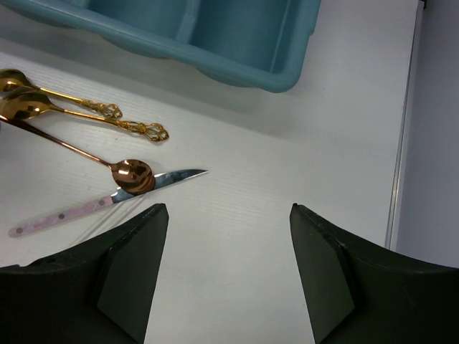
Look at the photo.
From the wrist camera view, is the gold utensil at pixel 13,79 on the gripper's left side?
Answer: yes
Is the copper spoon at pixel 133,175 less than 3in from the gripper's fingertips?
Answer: no
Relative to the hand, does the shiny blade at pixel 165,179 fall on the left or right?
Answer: left
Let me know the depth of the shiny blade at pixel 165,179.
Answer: 13.9in
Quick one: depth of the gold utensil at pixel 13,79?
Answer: 13.0in
